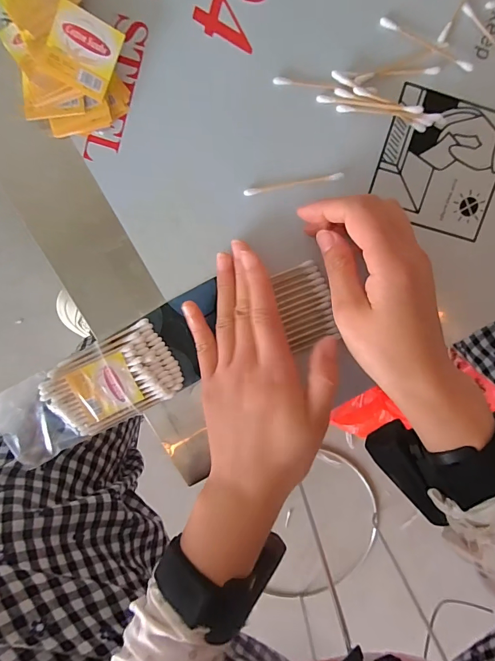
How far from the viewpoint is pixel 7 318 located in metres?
0.697

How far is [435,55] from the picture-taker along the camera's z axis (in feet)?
0.821

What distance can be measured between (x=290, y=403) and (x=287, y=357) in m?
0.028

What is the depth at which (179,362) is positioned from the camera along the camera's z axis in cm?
28.2

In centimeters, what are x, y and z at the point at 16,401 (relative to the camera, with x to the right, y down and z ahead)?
(-16.6, 5.1, 27.1)

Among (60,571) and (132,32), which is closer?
(132,32)

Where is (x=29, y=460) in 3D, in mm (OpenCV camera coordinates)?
(-157, 93, 273)

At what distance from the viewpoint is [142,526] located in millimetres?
359

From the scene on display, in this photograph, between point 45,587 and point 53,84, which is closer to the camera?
point 53,84

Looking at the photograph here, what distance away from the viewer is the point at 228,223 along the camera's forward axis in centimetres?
26.7

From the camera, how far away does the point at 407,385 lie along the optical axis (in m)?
0.217

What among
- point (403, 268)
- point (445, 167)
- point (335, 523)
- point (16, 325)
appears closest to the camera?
point (403, 268)

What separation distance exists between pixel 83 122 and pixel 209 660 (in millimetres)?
342

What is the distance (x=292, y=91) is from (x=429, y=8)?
0.356 feet

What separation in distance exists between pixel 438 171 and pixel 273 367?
188 millimetres

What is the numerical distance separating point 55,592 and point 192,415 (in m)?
0.155

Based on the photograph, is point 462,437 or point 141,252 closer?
point 462,437

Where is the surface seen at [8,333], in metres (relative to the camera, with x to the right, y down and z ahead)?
(-0.450, 0.005, 0.707)

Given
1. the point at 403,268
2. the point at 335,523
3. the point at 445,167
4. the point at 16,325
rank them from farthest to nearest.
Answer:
the point at 335,523, the point at 16,325, the point at 445,167, the point at 403,268

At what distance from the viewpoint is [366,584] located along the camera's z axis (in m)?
0.784

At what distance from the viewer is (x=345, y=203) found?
21.5cm

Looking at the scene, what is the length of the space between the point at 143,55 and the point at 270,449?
27.5 cm

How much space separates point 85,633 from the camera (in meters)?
0.267
